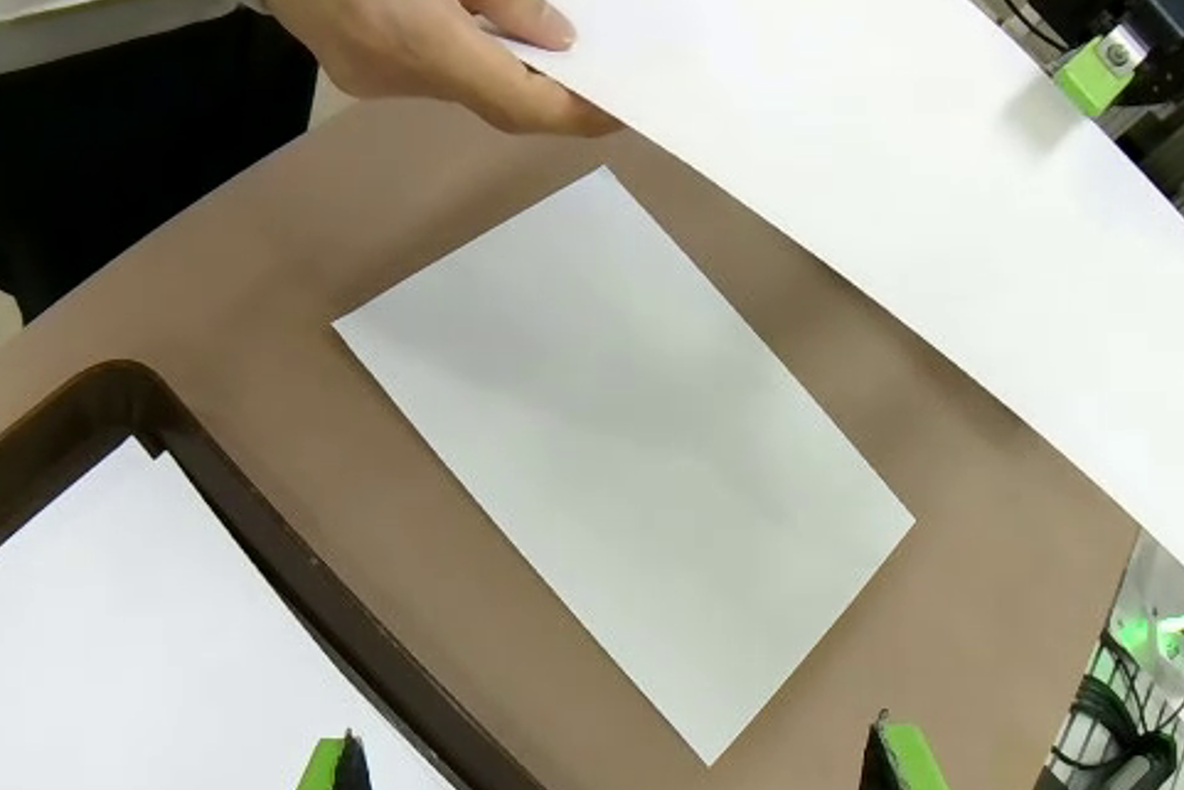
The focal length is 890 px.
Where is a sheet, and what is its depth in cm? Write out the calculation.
Location: (582, 377)
Endpoints: (467, 245), (813, 646)
Size in pixels = sqrt((813 - 467)^2 + (646 - 245)^2) = 530 px
Real size ≈ 29.4 cm
Distance = focal length * real size / size in pixels = 890 * 29.4 / 530 = 49.4 cm
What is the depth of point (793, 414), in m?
0.525
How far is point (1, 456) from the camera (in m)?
0.339
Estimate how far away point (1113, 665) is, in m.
0.754
